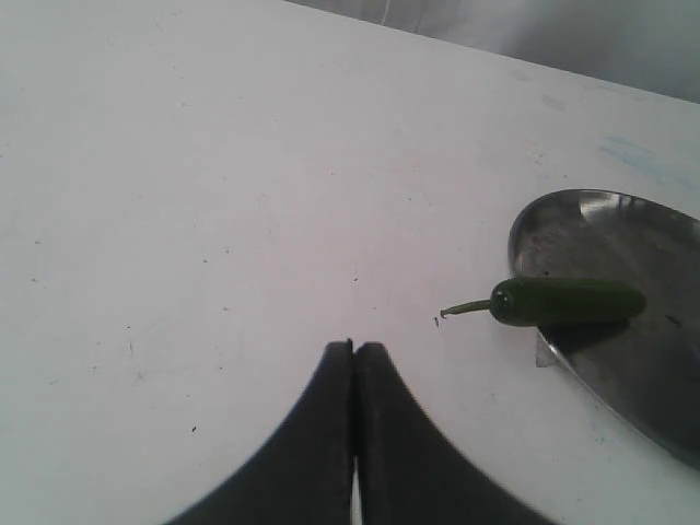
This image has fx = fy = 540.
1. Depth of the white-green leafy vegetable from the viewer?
No white-green leafy vegetable visible
2. please estimate depth for the vegetable
327mm
3. Please tell me the depth of pixel (x=517, y=358) as seen from the camera.
323mm
